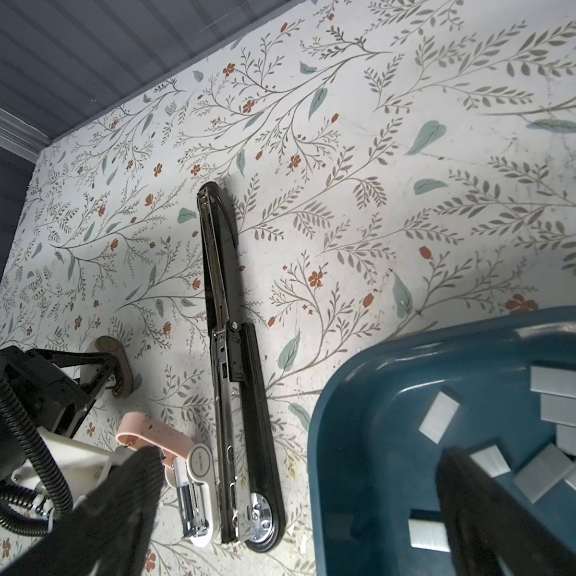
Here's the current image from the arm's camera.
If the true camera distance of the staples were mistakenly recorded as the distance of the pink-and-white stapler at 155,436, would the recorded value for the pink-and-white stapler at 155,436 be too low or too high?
Too low.

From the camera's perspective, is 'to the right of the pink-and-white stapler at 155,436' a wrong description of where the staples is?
No.

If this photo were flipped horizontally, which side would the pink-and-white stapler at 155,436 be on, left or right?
Right.

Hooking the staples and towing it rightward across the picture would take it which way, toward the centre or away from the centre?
Away from the centre.

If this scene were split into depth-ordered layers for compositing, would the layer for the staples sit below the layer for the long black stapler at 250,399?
No.

